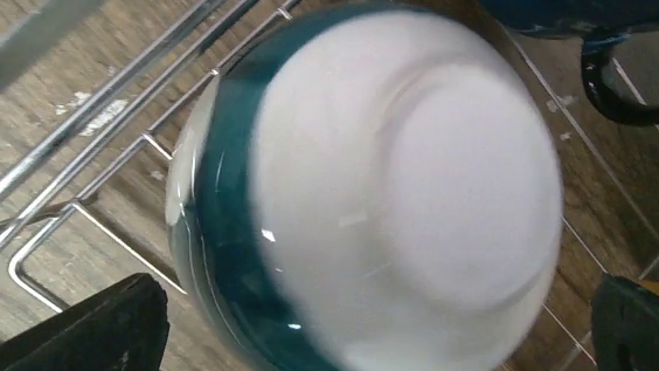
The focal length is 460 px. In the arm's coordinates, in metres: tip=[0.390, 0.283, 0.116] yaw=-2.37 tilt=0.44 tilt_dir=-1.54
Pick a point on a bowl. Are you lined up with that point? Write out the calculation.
Bowl: at (365, 181)
Spot straight below the gripper: (379, 302)
Gap right in the image ~ -0.002 m
Gap up in the image ~ 0.025 m
Image right, in the arm's axes = (cos(yaw), sin(yaw)) = (cos(-2.37), sin(-2.37)) = (-0.717, -0.697)
Image up, in the arm's axes = (-sin(yaw), cos(yaw)) = (0.697, -0.717)
Move = gap right * image right + gap up * image up = -0.002 * (-0.717, -0.697) + 0.025 * (0.697, -0.717) = (0.019, -0.017) m
Target = tip + move = (0.390, 0.283) + (0.019, -0.017) = (0.409, 0.266) m
Length of the move = sqrt(0.019**2 + (-0.017)**2) = 0.025 m
Lined up (within 0.02 m)? 0.025 >= 0.02, so no
